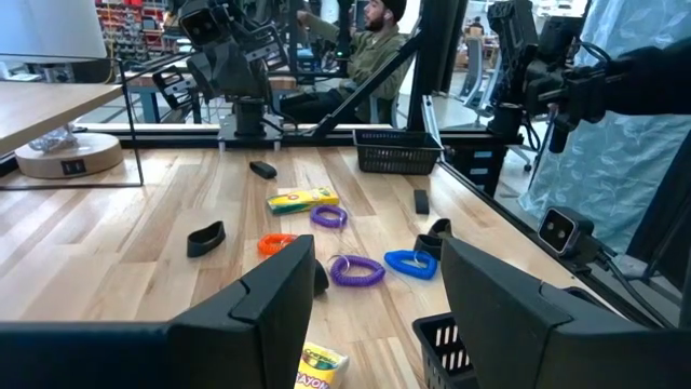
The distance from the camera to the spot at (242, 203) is 50.0 centimetres.
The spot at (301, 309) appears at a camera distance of 8.4 centimetres.
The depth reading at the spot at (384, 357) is 27.9 centimetres.
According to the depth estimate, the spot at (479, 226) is 48.1 centimetres from the camera.
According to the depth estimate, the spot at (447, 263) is 10.2 centimetres from the camera.
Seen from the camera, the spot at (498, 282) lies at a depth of 7.5 centimetres.
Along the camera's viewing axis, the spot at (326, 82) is 210.5 centimetres out.
